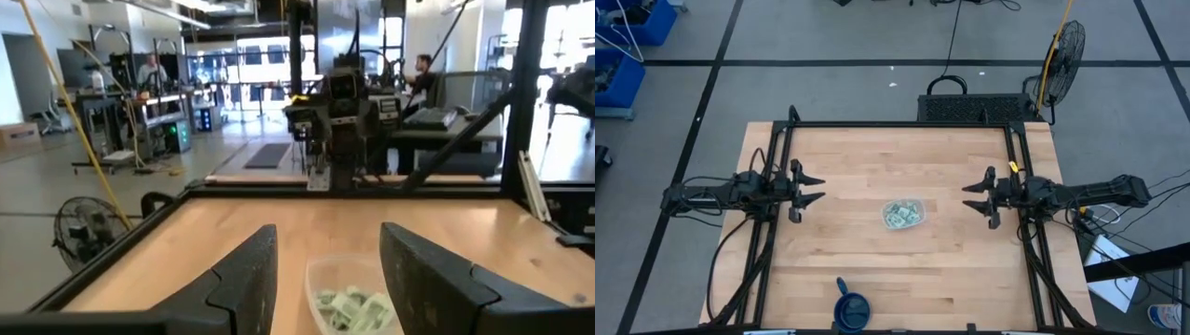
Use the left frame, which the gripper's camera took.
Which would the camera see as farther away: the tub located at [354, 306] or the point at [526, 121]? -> the point at [526, 121]
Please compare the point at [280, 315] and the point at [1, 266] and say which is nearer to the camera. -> the point at [280, 315]
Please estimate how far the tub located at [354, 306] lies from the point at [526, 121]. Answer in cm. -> approx. 56 centimeters
